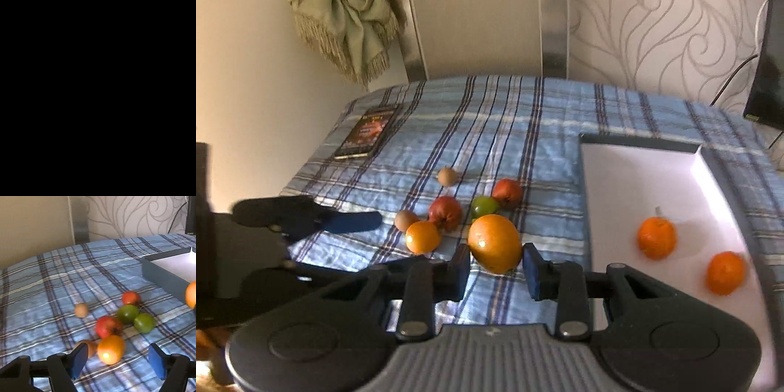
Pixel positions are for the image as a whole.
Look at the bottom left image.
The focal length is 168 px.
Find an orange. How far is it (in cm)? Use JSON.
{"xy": [111, 349], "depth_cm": 18.5}
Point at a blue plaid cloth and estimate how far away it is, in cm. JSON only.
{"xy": [52, 279], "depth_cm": 36.1}
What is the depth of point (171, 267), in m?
0.371
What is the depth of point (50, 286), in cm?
33.8
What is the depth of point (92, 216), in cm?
56.2
